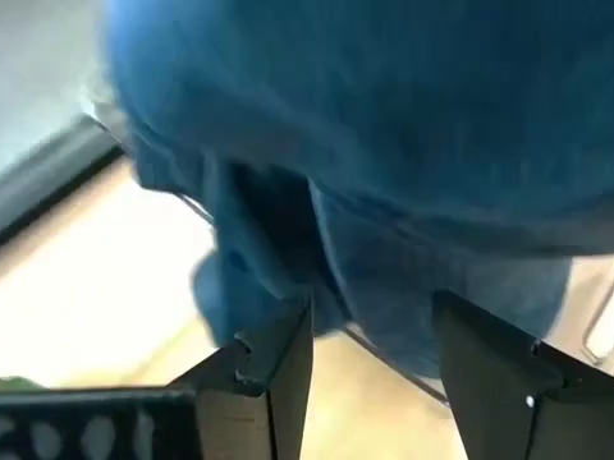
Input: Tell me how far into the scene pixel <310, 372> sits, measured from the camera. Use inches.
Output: 3.7 inches.
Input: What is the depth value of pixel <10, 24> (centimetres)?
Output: 175.9 centimetres.
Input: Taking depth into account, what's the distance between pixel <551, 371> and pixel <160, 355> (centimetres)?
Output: 22.7 centimetres.
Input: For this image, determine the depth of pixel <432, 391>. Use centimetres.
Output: 21.8 centimetres.
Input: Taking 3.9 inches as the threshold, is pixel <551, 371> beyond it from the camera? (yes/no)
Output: No.
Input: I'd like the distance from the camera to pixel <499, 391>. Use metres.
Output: 0.069 metres.
